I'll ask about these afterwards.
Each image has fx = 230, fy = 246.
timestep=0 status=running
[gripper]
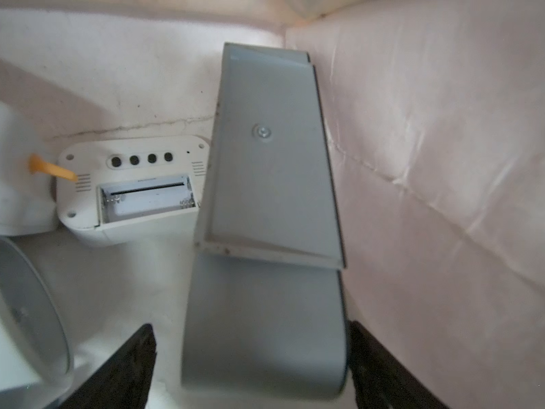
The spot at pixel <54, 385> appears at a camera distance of 8cm.
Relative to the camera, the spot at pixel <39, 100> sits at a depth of 11cm.
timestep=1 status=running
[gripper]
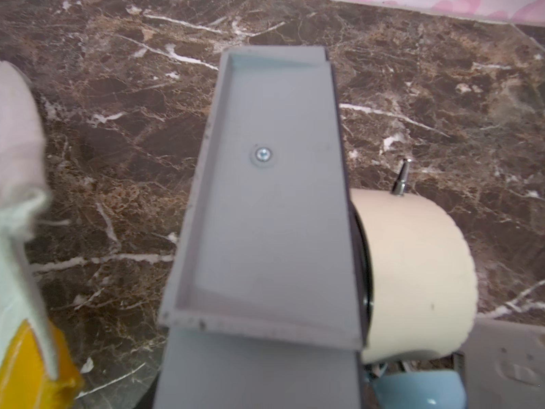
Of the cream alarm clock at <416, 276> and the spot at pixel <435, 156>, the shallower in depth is the cream alarm clock at <416, 276>.
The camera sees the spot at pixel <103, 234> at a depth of 16cm.
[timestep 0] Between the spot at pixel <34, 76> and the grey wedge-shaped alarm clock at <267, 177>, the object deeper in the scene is the spot at pixel <34, 76>.
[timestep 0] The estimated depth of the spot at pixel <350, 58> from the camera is 10cm.
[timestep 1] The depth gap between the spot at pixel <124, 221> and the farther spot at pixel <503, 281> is 3cm.
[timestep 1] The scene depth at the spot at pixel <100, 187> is 17cm.
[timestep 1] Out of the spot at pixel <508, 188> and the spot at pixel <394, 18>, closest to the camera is the spot at pixel <508, 188>.
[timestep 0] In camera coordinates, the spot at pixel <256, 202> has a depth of 7cm.
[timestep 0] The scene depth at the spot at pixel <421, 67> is 7cm.
